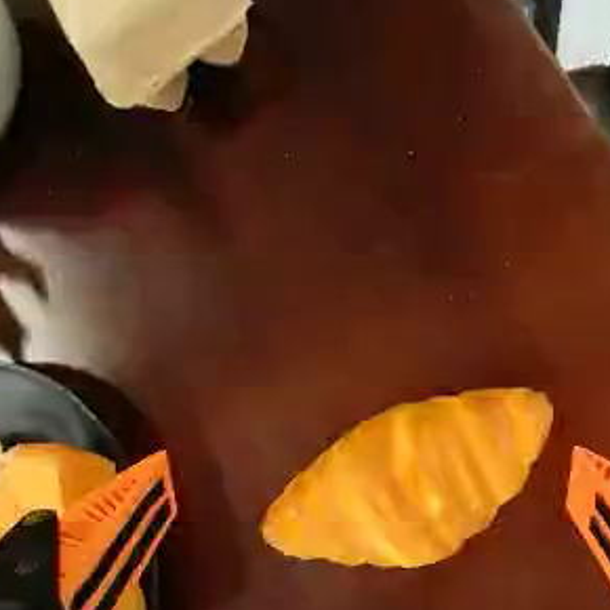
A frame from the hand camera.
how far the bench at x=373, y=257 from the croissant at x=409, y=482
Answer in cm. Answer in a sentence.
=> The vector from the bench at x=373, y=257 to the croissant at x=409, y=482 has a length of 12.1 cm.
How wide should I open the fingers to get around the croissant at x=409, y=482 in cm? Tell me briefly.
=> Width-wise, the croissant at x=409, y=482 comes in at 6.5 cm.
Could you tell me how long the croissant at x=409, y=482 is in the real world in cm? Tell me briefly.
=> The length of the croissant at x=409, y=482 is about 12.4 cm.
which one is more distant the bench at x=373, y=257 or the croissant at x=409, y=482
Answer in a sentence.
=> For the bench at x=373, y=257 versus the croissant at x=409, y=482, the deeper object is the bench.
